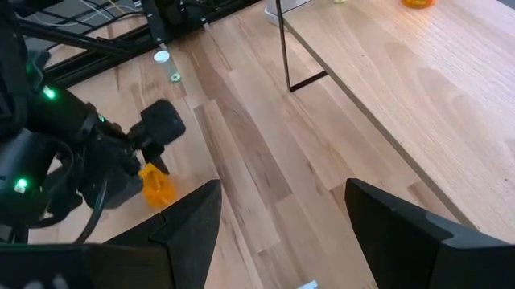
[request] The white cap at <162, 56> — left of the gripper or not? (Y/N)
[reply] Y
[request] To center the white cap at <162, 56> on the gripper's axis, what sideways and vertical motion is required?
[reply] left by 19.4 cm, up by 4.0 cm
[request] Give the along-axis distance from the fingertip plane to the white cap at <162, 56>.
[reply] 40.1 cm
